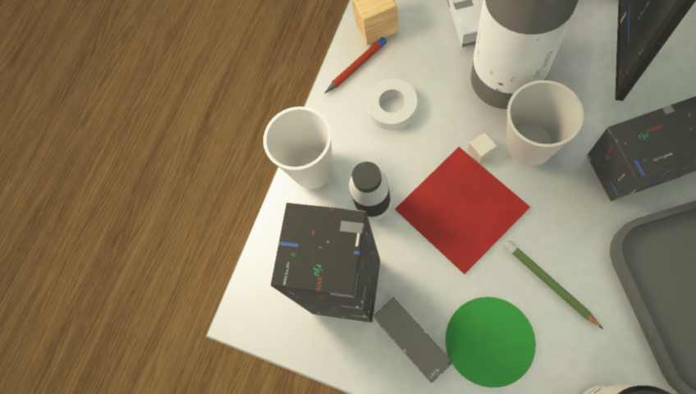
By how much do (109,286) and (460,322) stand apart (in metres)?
1.359

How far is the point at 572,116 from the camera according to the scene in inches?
23.75

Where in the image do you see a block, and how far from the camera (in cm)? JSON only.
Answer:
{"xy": [376, 19], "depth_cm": 69.1}

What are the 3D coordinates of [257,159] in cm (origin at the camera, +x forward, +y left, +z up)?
(174.9, 28.2, 11.6)

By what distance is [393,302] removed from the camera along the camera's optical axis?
55.3 centimetres

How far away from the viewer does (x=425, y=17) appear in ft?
2.422

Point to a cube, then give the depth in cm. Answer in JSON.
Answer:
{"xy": [482, 148], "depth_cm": 64.8}

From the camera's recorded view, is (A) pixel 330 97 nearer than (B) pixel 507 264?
No

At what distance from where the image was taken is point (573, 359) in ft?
1.925

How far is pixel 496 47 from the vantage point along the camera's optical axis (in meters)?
0.580

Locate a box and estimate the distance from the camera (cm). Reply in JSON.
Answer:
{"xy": [327, 261], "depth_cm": 44.9}

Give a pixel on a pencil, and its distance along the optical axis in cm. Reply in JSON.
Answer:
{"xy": [551, 283], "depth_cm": 60.4}

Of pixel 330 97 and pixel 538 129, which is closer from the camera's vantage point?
pixel 538 129

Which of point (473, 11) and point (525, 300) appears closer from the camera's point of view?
point (525, 300)

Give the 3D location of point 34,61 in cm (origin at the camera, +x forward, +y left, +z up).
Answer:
(196.9, 109.7, 47.6)

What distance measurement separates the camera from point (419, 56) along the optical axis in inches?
28.39

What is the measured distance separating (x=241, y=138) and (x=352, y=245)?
4.559 ft

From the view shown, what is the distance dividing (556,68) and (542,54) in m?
0.133

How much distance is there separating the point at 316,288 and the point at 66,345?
1473 millimetres

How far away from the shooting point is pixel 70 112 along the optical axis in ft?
6.181

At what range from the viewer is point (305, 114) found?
2.032ft
